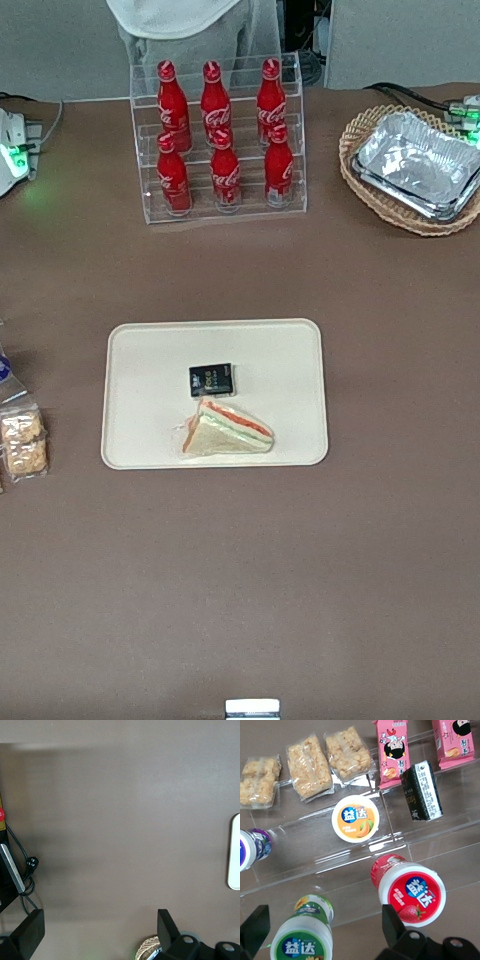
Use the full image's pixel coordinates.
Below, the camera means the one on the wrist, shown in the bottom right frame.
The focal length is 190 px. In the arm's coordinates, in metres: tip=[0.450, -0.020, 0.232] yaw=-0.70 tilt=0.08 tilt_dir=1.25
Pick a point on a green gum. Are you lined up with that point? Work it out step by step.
Green gum: at (302, 938)
Where the gripper would land: (338, 859)
Error right in the image ≈ -0.022 m
Error up in the image ≈ -0.028 m
Image right, in the arm's axes = (cos(yaw), sin(yaw)) = (cos(-0.70), sin(-0.70)) = (0.765, -0.644)
Image up, in the arm's axes = (-sin(yaw), cos(yaw)) = (0.644, 0.765)
Move = error right × image right + error up × image up = -0.022 × (0.765, -0.644) + (-0.028) × (0.644, 0.765) = (-0.035, -0.007) m
New position = tip + move = (0.450, -0.020) + (-0.035, -0.007) = (0.415, -0.027) m
Length of the move = √((-0.035)² + (-0.007)²) = 0.036 m
Lined up (within 0.02 m)? 0.036 ≥ 0.02, so no
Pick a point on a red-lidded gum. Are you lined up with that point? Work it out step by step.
Red-lidded gum: at (411, 891)
Where the gripper would land: (338, 859)
Error right in the image ≈ 0.071 m
Error up in the image ≈ 0.009 m (measured parallel to the ground, though from here the point appears below the landing spot)
Image right, in the arm's axes = (cos(yaw), sin(yaw)) = (cos(-0.70), sin(-0.70)) = (0.765, -0.644)
Image up, in the arm's axes = (-sin(yaw), cos(yaw)) = (0.644, 0.765)
Move = error right × image right + error up × image up = 0.071 × (0.765, -0.644) + 0.009 × (0.644, 0.765) = (0.060, -0.039) m
New position = tip + move = (0.450, -0.020) + (0.060, -0.039) = (0.510, -0.059) m
Length of the move = √(0.060² + (-0.039)²) = 0.072 m
Lined up (within 0.02 m)? 0.072 ≥ 0.02, so no
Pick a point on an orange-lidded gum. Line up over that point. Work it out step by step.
Orange-lidded gum: at (354, 818)
Where the gripper would land: (338, 859)
Error right in the image ≈ 0.027 m
Error up in the image ≈ 0.074 m
Image right, in the arm's axes = (cos(yaw), sin(yaw)) = (cos(-0.70), sin(-0.70)) = (0.765, -0.644)
Image up, in the arm's axes = (-sin(yaw), cos(yaw)) = (0.644, 0.765)
Move = error right × image right + error up × image up = 0.027 × (0.765, -0.644) + 0.074 × (0.644, 0.765) = (0.068, 0.039) m
New position = tip + move = (0.450, -0.020) + (0.068, 0.039) = (0.518, 0.019) m
Length of the move = √(0.068² + 0.039²) = 0.078 m
Lined up already (within 0.02 m)? 0.078 ≥ 0.02, so no
